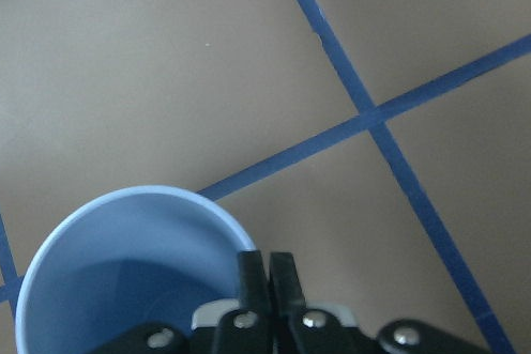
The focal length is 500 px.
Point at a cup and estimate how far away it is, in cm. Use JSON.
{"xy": [142, 254], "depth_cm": 21.7}
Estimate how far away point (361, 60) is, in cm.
28.8
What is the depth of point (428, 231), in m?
0.26
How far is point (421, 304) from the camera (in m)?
0.25
